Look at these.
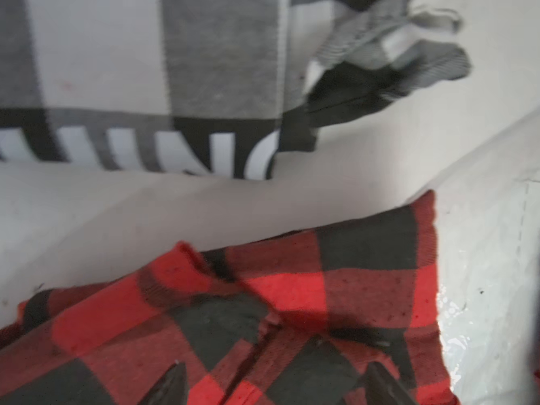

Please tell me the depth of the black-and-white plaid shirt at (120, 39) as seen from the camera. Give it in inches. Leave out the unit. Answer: 3.5
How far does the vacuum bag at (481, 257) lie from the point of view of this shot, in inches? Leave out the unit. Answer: 7.0
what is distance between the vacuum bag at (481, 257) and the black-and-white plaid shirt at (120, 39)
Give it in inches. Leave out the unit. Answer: 8.5
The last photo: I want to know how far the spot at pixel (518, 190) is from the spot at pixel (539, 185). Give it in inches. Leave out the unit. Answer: 0.6
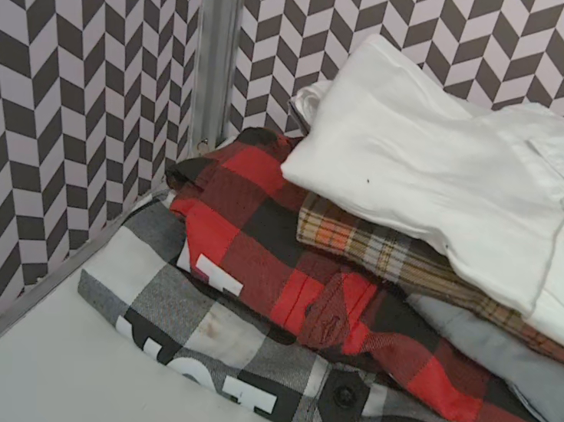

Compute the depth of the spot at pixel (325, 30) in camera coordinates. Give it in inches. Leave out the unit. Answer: 19.7
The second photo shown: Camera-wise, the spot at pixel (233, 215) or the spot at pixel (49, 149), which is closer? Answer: spot at pixel (233, 215)
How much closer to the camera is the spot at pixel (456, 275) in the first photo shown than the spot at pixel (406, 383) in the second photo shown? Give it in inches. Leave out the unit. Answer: 3.5
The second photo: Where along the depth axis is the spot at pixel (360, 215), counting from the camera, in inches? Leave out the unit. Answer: 10.0
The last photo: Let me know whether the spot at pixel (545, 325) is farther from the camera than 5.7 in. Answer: Yes
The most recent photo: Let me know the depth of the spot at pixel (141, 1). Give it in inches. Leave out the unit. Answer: 16.2
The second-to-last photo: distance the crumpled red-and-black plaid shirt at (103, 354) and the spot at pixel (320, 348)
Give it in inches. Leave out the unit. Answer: 3.6
